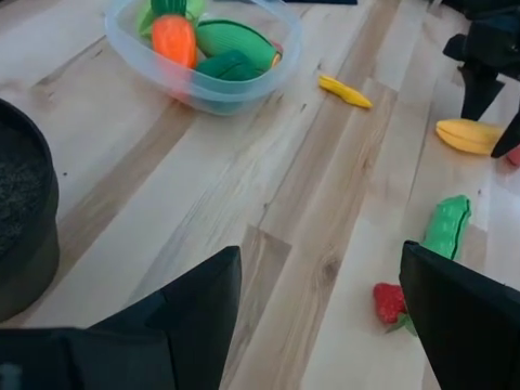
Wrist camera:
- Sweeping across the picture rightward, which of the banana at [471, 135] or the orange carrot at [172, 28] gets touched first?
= the orange carrot
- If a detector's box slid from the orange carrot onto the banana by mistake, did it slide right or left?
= right
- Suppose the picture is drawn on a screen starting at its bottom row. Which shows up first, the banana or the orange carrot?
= the banana
